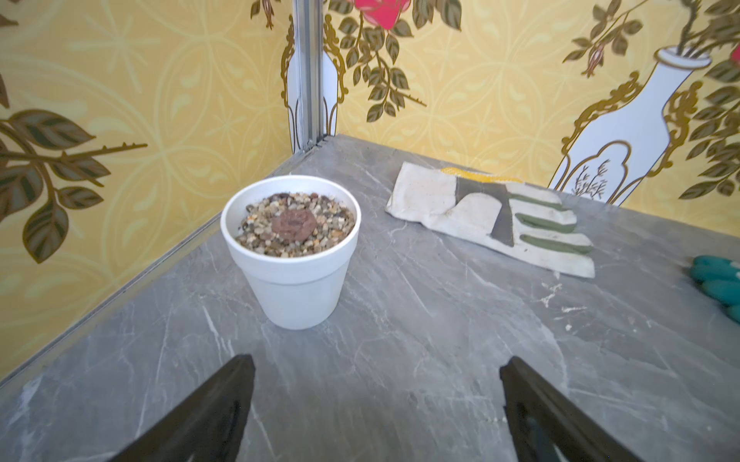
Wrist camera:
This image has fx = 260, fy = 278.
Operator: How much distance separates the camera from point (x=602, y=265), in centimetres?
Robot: 31.7
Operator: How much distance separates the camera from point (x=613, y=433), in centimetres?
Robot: 18.1
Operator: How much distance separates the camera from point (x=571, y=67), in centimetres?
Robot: 39.0
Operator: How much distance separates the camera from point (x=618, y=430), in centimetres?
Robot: 18.3
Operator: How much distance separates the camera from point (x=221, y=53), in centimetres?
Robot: 31.3
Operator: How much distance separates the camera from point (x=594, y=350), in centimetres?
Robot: 22.8
